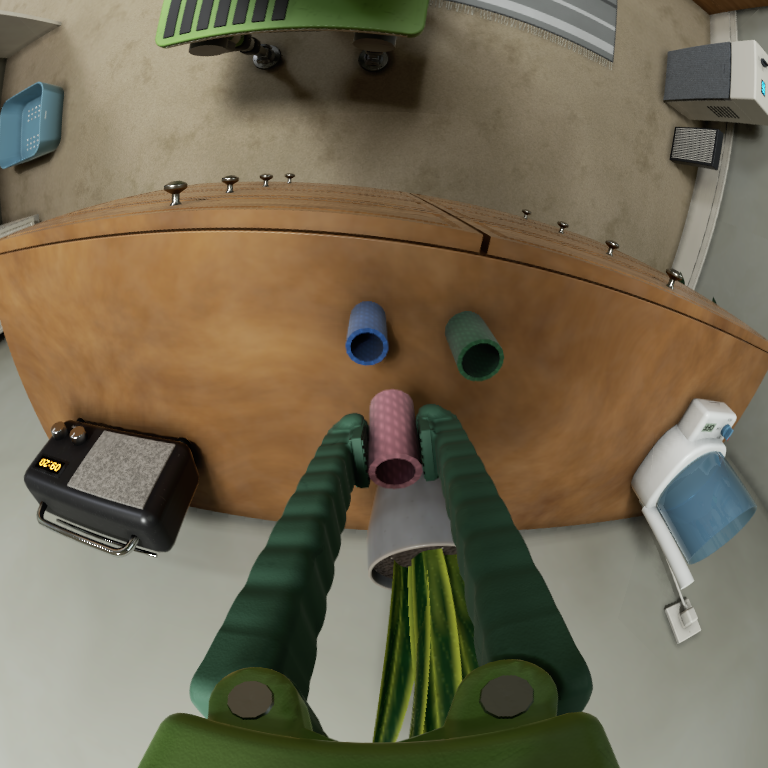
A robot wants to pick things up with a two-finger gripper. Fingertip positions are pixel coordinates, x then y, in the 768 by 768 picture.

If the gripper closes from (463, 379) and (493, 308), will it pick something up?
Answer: Yes

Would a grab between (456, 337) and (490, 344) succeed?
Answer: No

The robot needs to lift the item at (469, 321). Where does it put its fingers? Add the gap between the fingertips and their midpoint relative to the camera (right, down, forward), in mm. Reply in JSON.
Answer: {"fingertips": [[442, 359], [501, 328]], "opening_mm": 65, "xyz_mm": [84, -38, 322]}

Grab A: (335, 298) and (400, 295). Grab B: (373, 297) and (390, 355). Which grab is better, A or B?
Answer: B

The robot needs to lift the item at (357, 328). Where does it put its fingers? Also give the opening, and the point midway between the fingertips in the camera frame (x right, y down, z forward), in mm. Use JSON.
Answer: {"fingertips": [[335, 329], [397, 331]], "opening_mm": 57, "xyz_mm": [-16, -49, 312]}

